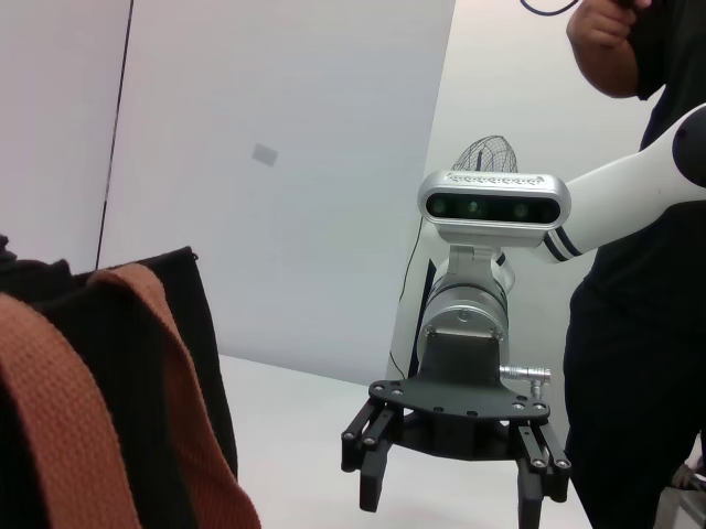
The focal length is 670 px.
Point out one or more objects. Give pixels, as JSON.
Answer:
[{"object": "bag", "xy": [193, 332]}]

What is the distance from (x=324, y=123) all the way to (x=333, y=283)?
0.21 metres

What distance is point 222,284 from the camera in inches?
35.87

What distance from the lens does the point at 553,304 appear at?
214.9cm

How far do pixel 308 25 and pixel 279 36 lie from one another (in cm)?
3.8

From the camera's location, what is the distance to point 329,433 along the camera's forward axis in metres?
0.72

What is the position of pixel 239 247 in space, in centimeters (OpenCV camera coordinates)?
(-14.2, -2.7, 89.9)

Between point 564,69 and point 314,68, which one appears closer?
point 314,68

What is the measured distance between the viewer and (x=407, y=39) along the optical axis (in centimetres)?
82.4

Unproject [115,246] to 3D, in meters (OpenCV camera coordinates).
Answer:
(-0.308, -0.028, 0.905)

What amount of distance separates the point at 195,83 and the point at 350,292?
335 mm

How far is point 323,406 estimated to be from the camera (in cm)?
79.7

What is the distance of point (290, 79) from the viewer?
0.84 meters

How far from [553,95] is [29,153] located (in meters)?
1.62

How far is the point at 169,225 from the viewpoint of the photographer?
0.90 metres

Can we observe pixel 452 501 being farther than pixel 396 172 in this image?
No

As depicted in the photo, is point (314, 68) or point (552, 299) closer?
point (314, 68)

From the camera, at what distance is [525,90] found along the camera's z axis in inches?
77.83
